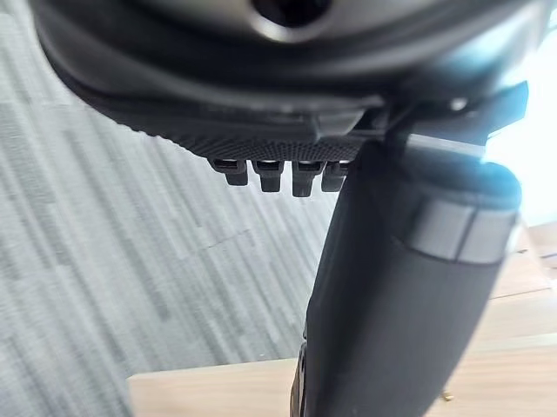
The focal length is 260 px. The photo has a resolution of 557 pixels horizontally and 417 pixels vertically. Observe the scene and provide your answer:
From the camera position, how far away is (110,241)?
0.638 m

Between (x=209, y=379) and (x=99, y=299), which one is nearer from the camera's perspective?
(x=209, y=379)

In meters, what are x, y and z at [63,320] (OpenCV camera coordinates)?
(-0.454, 0.197, 0.519)

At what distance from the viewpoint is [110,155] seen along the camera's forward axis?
0.710 m

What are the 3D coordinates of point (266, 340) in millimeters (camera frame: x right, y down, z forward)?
(-79, 406, 895)

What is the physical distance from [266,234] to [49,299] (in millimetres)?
688

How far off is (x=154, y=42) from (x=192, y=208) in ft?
2.854

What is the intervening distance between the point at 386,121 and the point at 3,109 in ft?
2.820

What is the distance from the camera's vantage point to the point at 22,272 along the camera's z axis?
496 mm

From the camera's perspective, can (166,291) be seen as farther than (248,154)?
Yes

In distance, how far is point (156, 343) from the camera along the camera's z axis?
2.089 feet

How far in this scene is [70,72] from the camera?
0.154 ft

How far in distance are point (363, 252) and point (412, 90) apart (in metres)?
0.029

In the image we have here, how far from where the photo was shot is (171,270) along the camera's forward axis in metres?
0.735

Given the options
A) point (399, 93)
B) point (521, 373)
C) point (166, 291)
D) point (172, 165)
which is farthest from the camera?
point (172, 165)

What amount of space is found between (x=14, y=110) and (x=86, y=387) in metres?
0.625

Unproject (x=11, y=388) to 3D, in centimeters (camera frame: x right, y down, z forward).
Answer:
(-48.1, 28.8, 42.9)

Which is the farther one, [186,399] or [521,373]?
[186,399]

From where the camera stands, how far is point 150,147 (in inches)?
32.15

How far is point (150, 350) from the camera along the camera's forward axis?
623mm

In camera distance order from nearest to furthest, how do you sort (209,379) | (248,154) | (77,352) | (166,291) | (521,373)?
(248,154) → (521,373) → (209,379) → (77,352) → (166,291)

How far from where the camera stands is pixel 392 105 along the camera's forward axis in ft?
0.149

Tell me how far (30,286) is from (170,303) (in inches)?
11.34
